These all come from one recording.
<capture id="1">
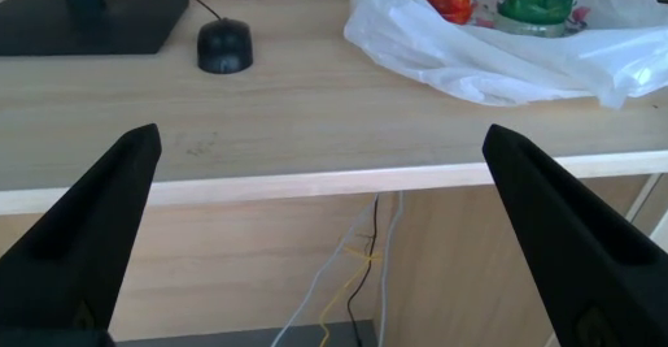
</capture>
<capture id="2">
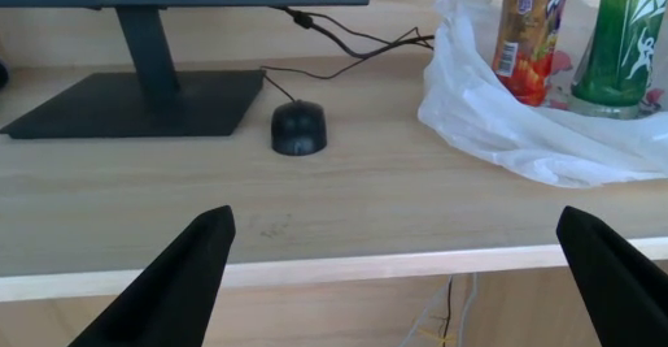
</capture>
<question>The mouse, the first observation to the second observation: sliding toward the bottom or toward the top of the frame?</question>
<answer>toward the bottom</answer>
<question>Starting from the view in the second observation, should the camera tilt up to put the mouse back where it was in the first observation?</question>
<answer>no</answer>
